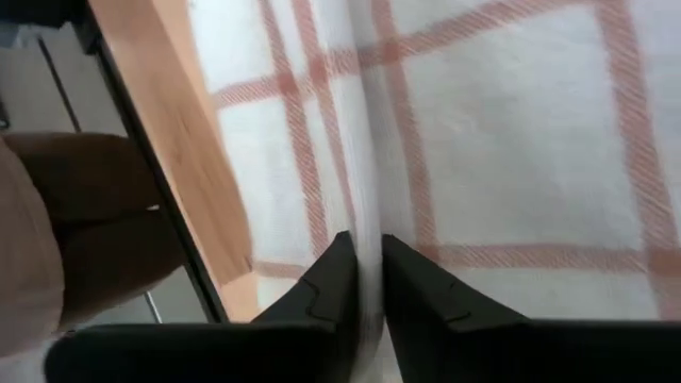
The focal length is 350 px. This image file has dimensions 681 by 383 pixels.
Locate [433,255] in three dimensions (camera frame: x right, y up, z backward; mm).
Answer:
(31, -20, -111)

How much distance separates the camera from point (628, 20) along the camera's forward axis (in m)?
0.078

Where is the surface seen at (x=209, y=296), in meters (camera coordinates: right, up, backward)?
(-0.073, -0.059, -0.194)

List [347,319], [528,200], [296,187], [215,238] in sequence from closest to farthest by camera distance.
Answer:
[347,319] < [528,200] < [296,187] < [215,238]

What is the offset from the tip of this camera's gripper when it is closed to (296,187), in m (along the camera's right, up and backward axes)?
(-0.026, 0.020, -0.015)

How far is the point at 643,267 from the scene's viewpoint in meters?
0.084

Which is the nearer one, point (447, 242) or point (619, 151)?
point (619, 151)

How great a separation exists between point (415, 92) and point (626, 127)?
0.172ft

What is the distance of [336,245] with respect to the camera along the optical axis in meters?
0.094

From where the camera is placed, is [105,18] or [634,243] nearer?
[634,243]

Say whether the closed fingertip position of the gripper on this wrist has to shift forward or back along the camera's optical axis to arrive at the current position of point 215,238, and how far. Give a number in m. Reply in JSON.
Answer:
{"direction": "forward", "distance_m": 0.071}

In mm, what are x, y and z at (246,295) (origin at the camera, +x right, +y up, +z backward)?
(-47, -52, -176)

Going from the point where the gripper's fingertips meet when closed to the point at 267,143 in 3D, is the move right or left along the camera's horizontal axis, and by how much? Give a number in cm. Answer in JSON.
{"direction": "left", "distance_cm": 3.7}

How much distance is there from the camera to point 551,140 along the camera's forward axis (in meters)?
0.089

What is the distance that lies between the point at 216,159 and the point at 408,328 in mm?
125

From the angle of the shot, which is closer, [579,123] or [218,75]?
[579,123]

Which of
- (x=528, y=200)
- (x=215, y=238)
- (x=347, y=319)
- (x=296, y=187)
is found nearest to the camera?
(x=347, y=319)

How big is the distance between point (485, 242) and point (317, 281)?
0.188 ft

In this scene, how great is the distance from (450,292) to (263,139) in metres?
0.088

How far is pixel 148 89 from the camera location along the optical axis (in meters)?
0.185

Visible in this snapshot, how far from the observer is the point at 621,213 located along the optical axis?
0.084m

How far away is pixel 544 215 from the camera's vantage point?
9.3cm

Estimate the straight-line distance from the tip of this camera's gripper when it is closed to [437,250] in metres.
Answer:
0.021

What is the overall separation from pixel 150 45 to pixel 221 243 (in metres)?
0.109

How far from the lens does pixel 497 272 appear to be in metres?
0.102

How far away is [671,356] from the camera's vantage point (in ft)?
0.114

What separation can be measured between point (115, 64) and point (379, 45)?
171 mm
